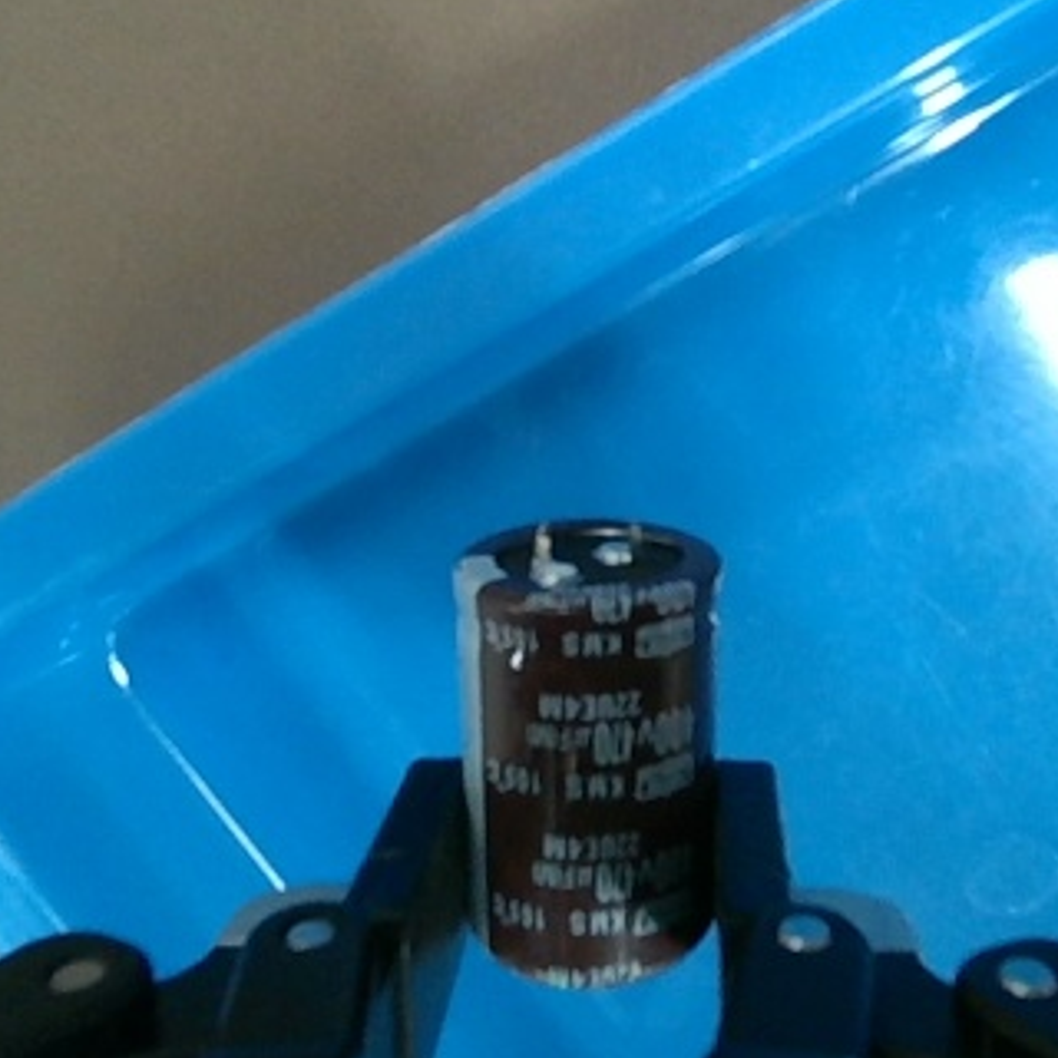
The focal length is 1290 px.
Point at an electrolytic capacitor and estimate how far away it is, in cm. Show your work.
Location: (586, 616)
Opposite edges: (588, 520), (588, 986)
Size in pixels = 986 - 520 = 466 px
True size: about 5.0 cm
Depth = focal length * true size / size in pixels = 1290 * 5.0 / 466 = 13.8 cm
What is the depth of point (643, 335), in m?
0.186
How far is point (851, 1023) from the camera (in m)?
0.103
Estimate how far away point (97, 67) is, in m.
0.182
